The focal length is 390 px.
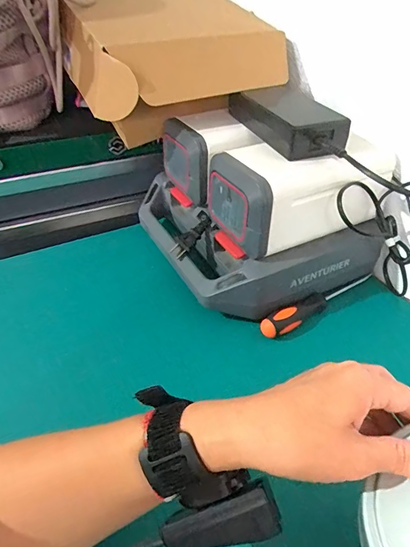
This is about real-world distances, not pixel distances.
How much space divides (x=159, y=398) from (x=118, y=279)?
357 millimetres

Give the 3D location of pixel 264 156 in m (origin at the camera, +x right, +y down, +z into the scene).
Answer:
(0.064, -0.127, 0.422)

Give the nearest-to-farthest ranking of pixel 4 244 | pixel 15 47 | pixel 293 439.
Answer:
pixel 293 439 → pixel 15 47 → pixel 4 244

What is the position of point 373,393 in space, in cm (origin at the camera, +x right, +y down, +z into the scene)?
(9.8, 7.0, 22.9)

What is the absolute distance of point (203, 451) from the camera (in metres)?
0.216

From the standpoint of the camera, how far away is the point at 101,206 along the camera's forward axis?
68.5 cm

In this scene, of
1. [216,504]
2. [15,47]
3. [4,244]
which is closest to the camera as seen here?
[216,504]

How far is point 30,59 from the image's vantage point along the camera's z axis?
54.7cm

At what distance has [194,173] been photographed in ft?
1.615

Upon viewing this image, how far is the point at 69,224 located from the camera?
672 millimetres

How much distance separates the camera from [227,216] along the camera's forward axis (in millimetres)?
444

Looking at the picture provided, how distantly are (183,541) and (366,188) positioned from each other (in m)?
0.381

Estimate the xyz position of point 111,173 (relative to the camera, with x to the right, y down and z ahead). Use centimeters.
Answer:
(-15.7, -16.7, 65.0)

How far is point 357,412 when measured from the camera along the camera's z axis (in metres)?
0.223

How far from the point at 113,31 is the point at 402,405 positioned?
552 mm

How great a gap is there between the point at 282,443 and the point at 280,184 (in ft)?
0.826

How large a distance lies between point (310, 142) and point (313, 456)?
0.310 meters

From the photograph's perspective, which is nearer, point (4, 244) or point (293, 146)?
point (293, 146)

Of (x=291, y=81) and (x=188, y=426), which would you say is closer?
(x=188, y=426)

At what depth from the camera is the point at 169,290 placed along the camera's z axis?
0.600m

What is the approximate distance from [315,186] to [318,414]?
26.1cm

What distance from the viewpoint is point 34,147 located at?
0.554m

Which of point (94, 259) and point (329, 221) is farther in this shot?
point (94, 259)
